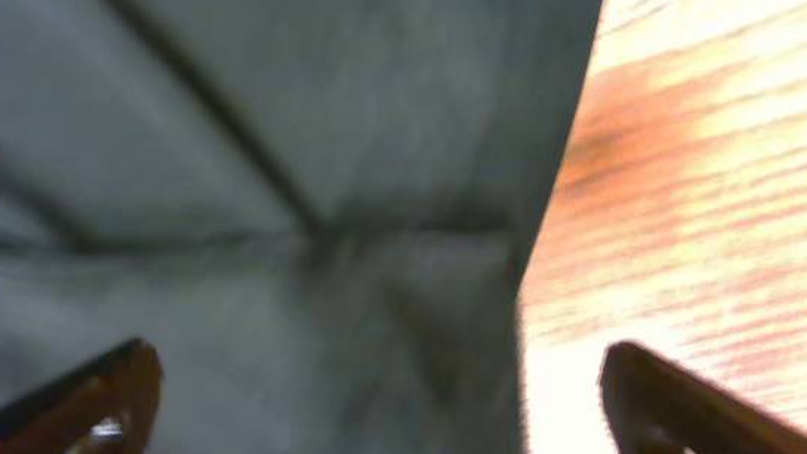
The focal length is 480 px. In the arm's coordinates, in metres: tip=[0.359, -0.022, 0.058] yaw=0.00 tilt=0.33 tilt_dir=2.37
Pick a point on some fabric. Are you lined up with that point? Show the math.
Fabric: pixel (240, 110)
Spot straight below the gripper: (430, 255)
Gap right in the image ≈ -0.068 m
Gap up in the image ≈ 0.046 m
Image right, in the arm's axes = (cos(yaw), sin(yaw)) = (cos(0.00), sin(0.00)) = (1.000, 0.000)
Image up, in the arm's axes = (-sin(yaw), cos(yaw)) = (0.000, 1.000)
Move = gap right × image right + gap up × image up = -0.068 × (1.000, 0.000) + 0.046 × (0.000, 1.000) = (-0.068, 0.046) m
New position = tip + move = (0.359, -0.022) + (-0.068, 0.046) = (0.291, 0.024) m
Distance to move = √((-0.068)² + 0.046²) = 0.082 m
Lined up (within 0.02 m)? 0.082 ≥ 0.02, so no
